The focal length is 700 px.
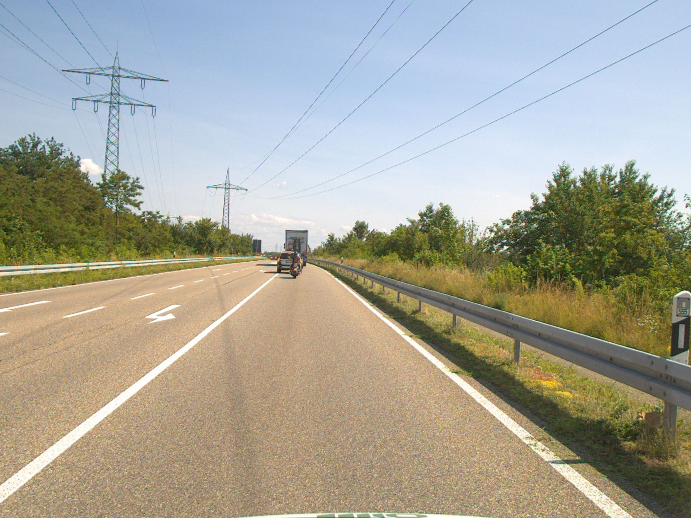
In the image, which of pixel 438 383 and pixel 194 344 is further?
pixel 194 344

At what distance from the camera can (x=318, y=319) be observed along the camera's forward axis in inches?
636

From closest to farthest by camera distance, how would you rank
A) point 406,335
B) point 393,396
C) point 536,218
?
point 393,396
point 406,335
point 536,218

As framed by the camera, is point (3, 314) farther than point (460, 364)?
Yes

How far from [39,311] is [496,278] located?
52.8 feet

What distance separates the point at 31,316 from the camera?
15274 mm

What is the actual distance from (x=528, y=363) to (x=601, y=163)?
4050cm

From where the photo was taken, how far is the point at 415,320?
602 inches

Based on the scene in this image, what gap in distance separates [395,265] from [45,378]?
143 feet

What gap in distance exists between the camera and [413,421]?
644 centimetres

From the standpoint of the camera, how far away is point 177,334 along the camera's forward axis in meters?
12.7

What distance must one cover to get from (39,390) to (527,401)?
17.1 feet

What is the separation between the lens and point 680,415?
543cm

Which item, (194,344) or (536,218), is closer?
(194,344)

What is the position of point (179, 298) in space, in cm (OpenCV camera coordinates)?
(-525, 119, 2190)

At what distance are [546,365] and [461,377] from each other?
1.95 meters

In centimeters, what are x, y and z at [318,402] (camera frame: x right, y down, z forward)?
(-28, 139, 710)

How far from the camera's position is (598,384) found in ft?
28.4

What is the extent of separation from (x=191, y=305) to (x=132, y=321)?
4.76 meters

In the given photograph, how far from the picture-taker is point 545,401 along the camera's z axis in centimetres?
714

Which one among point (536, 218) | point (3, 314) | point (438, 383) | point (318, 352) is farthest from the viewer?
point (536, 218)

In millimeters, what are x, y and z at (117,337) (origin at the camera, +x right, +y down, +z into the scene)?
(-3960, 1307, 12074)

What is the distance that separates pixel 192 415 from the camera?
654 cm
